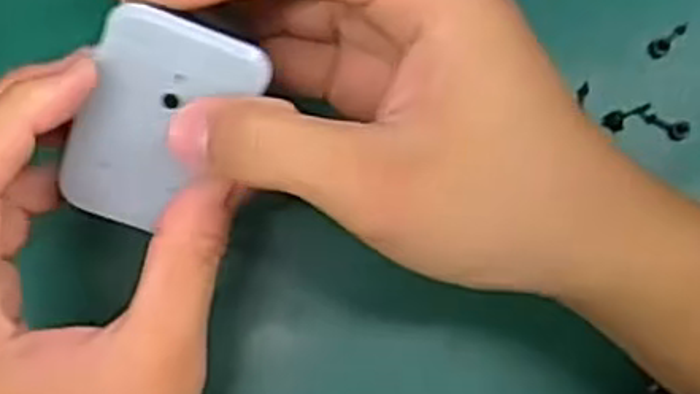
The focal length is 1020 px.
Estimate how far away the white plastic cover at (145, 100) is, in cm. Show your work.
Edge pixels: (198, 20), (129, 228)
Real size ≈ 5.9 cm
Size in the image = √((198 - 129)² + (228 - 20)²) = 219 px
Distance from the camera = focal length × real size / size in the image = 1020 × 5.9 / 219 = 27.5 cm
